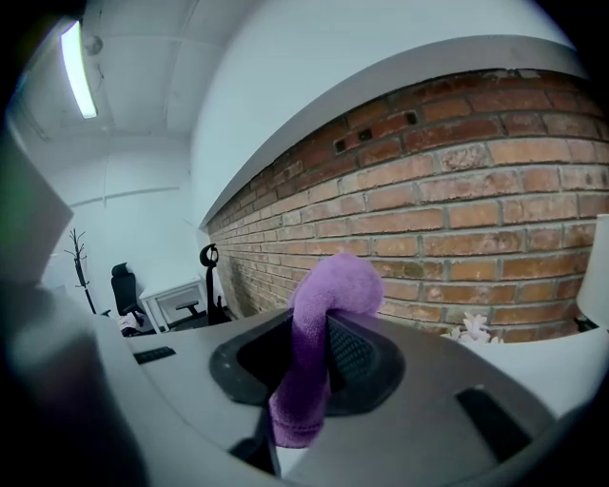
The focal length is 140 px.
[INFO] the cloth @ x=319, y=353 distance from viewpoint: 92mm
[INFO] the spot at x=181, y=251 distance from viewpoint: 1747mm
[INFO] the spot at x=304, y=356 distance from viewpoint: 90mm
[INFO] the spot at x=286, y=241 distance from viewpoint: 613mm
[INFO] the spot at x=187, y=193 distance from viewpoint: 1848mm
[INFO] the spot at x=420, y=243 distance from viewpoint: 280mm
